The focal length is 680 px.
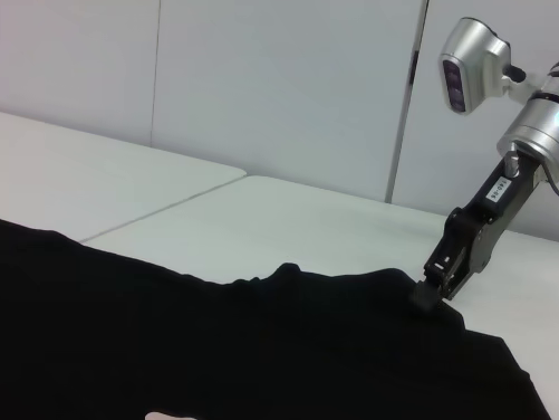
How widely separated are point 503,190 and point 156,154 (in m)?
0.54

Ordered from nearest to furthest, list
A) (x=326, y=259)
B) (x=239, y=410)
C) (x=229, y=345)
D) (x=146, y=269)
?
(x=239, y=410), (x=229, y=345), (x=146, y=269), (x=326, y=259)

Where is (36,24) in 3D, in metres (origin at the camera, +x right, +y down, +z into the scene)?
(-0.360, -0.275, 0.998)

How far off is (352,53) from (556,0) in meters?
0.23

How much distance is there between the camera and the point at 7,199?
685 millimetres

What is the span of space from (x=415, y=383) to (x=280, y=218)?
34.4 centimetres

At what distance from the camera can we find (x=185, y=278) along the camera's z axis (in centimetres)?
54.2

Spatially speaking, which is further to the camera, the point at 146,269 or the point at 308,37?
the point at 308,37

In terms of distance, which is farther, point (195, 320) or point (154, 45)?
point (154, 45)

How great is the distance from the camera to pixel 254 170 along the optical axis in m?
0.94

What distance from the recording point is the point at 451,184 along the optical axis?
845 mm

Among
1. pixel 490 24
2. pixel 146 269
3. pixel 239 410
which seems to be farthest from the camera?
pixel 490 24

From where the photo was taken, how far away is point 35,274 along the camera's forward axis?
516mm

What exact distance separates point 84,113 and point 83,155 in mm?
148

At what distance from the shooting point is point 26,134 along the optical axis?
953 mm

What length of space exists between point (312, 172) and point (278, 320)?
43.2cm

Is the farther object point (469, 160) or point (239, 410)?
point (469, 160)

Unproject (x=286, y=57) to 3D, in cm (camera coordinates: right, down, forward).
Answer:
(0.8, -19.6, 87.5)

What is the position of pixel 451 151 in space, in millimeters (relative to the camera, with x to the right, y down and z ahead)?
(207, -71, 834)

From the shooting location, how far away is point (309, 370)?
43.9cm

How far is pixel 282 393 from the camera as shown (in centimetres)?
41.0

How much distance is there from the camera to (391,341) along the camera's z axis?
48.7cm
